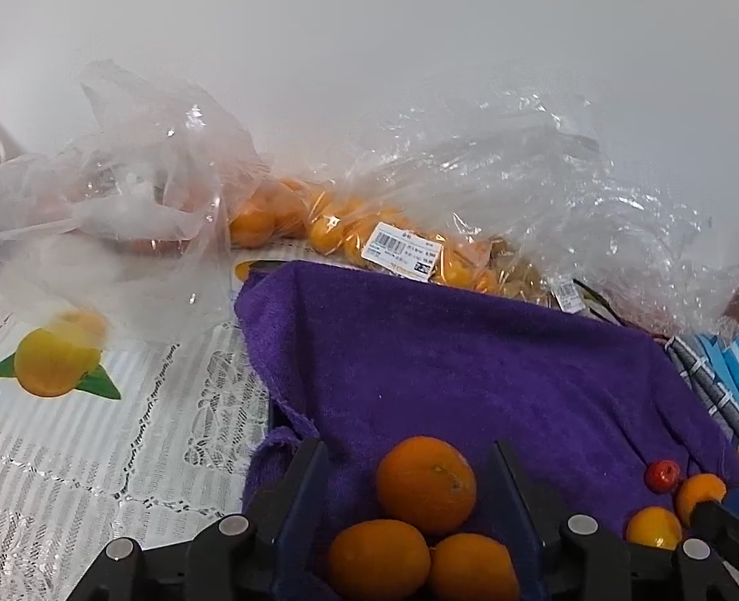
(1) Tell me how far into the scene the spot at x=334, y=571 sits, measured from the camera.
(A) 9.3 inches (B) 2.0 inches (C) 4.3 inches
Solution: C
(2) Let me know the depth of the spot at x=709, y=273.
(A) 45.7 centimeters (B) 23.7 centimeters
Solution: A
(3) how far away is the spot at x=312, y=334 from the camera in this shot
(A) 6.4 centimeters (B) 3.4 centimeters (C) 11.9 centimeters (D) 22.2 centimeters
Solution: D
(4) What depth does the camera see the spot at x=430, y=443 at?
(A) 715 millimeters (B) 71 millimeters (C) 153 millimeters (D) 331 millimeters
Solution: C
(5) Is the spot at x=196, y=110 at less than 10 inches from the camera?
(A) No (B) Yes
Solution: B
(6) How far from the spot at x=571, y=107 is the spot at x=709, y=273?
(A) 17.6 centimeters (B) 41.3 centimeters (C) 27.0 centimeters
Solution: B
